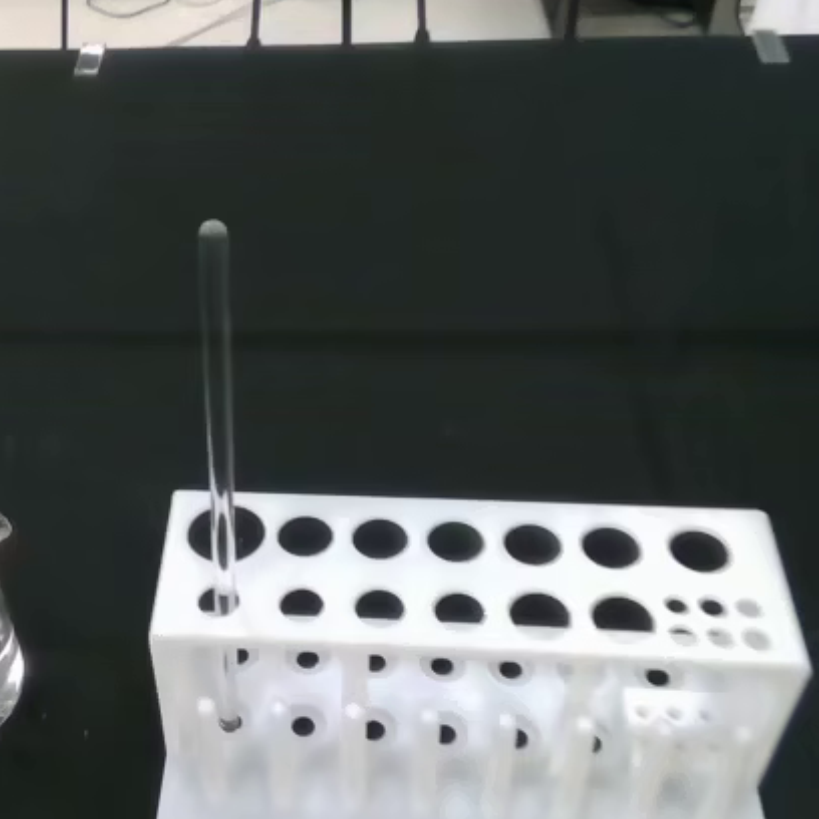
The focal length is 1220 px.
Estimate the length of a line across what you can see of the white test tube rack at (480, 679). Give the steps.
Physical size ~ 22.5 cm
Edges: (155, 669), (799, 693)
Size in pixels = sqrt((799 - 155)**2 + (693 - 669)**2) = 644 px
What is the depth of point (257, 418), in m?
0.642
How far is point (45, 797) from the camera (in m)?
0.492
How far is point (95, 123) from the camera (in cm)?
85.8
